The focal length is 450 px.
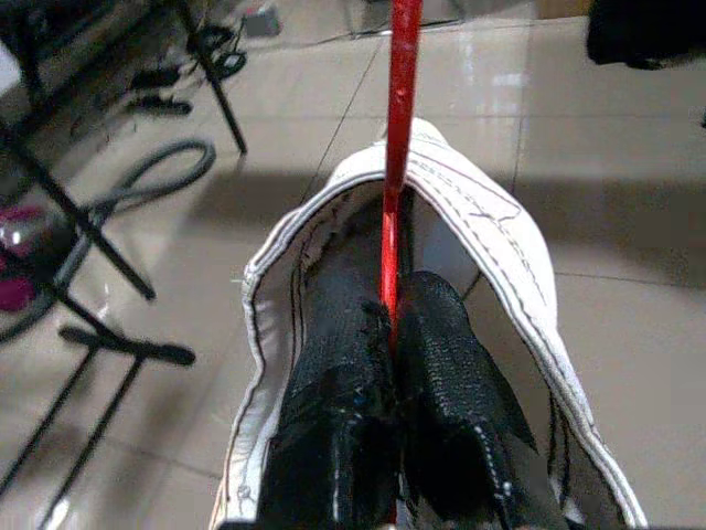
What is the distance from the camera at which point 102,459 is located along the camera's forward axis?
84.7cm

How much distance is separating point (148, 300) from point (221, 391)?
0.335m

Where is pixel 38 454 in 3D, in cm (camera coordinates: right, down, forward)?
(-61.6, 38.4, 87.8)

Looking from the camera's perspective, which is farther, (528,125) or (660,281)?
(528,125)

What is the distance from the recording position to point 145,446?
2.776 ft

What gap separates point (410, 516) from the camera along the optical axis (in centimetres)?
6.5

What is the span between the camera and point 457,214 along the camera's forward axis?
9.1 cm

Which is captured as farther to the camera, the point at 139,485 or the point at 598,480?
the point at 139,485

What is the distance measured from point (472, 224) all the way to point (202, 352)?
3.075ft

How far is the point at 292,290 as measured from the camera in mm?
119

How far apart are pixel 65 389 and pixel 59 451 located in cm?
13.2

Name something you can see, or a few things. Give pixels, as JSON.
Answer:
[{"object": "red hanger", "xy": [397, 166]}]

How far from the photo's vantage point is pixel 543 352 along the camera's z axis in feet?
0.248

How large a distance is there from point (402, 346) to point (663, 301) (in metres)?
0.965

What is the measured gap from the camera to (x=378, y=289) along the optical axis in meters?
0.081

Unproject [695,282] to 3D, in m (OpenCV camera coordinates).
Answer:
(0.662, 0.044, 0.847)

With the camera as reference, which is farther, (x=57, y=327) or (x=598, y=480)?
(x=57, y=327)

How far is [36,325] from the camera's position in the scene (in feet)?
3.574
